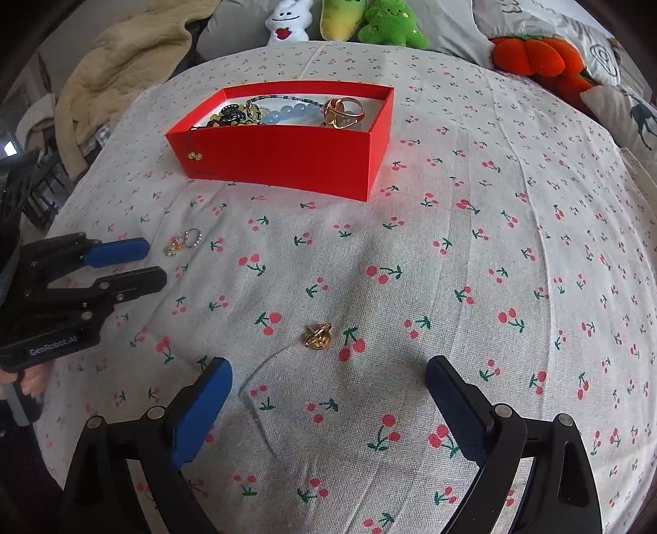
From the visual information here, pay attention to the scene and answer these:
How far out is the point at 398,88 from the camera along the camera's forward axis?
247 millimetres

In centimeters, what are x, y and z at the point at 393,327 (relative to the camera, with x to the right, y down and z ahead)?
(3.2, 1.9, 12.1)

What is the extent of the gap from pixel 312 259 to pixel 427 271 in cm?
6.6

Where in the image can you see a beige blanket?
(122, 69)

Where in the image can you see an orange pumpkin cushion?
[538, 57]

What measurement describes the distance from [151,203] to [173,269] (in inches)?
3.75

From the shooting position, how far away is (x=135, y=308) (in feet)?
0.455

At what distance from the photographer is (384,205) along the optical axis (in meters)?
0.162

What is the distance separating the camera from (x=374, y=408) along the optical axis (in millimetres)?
102

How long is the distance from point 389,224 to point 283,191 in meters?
0.082

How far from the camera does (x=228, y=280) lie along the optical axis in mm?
145

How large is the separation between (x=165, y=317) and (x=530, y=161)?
0.360 m

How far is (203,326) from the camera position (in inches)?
5.12

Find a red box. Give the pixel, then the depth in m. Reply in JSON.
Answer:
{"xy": [287, 160], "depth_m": 0.156}

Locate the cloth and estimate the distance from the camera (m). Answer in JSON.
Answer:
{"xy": [492, 267], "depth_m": 0.131}

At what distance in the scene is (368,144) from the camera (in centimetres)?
12.6

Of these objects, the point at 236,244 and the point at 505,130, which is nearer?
the point at 236,244

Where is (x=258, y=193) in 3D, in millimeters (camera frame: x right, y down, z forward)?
(-55, -72, 178)

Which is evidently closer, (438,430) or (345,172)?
(438,430)

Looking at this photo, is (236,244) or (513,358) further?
(236,244)

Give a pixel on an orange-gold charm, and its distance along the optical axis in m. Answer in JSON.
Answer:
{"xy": [182, 242], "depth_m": 0.163}

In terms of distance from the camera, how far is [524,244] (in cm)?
13.6
